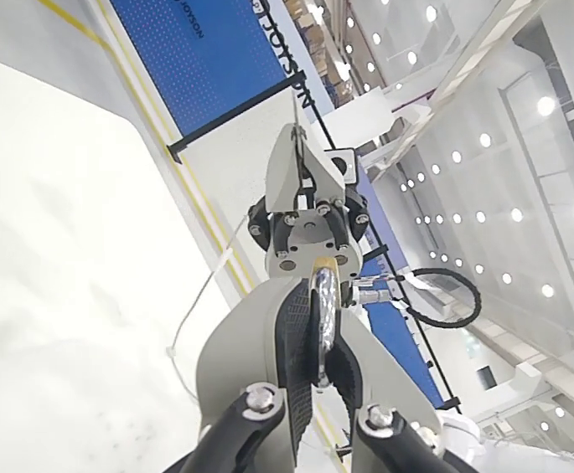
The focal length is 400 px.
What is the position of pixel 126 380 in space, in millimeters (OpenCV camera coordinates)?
(-164, 144, 398)

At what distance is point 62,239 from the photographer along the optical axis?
0.429 metres

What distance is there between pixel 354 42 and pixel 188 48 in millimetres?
5986

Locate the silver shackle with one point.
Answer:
(323, 320)

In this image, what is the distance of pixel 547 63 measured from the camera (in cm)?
516.3

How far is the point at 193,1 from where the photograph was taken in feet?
10.754

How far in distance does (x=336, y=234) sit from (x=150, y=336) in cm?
30.5

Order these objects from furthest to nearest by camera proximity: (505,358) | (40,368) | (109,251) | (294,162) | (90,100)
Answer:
(505,358), (90,100), (109,251), (40,368), (294,162)

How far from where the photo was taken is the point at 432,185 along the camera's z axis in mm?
8261

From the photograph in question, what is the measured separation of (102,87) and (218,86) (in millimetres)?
844

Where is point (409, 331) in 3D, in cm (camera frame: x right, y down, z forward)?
(101.7, 77.2, 319.1)

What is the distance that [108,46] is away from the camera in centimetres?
327.0

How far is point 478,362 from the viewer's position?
673.4 centimetres

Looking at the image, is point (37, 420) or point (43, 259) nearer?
point (37, 420)

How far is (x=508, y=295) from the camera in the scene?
7491 millimetres

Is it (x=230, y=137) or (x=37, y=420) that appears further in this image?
(x=230, y=137)

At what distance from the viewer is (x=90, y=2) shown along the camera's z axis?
11.007ft

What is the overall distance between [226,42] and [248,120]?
1.838 feet
